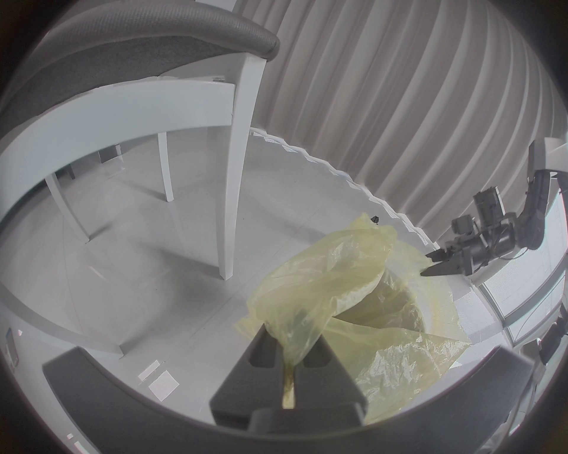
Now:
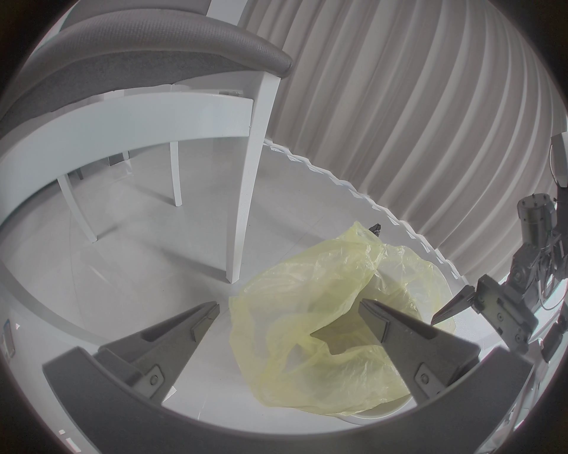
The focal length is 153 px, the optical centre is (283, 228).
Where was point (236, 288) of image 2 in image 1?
[231, 284]
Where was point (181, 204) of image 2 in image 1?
[172, 200]
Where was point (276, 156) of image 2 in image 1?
[271, 147]
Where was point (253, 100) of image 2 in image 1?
[235, 85]
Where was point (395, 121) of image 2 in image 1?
[393, 110]
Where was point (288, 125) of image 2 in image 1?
[283, 115]
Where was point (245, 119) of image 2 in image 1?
[227, 106]
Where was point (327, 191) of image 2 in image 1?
[323, 182]
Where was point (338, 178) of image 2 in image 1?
[335, 168]
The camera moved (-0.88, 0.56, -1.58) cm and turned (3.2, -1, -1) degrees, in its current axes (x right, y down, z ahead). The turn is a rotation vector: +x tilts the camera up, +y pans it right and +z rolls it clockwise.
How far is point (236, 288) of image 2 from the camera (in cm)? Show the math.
In image 1: (231, 284)
Lens distortion: small
With the camera's turn undone = (231, 284) rotated by (-3.2, 1, 1) degrees = (232, 293)
Disparity in y = 293 - 288 = 5 px, too small to triangulate
Depth by eye ≈ 38.5 cm
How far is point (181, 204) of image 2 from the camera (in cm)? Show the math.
In image 1: (172, 200)
Lens distortion: too large to triangulate
Depth by eye ≈ 51.9 cm
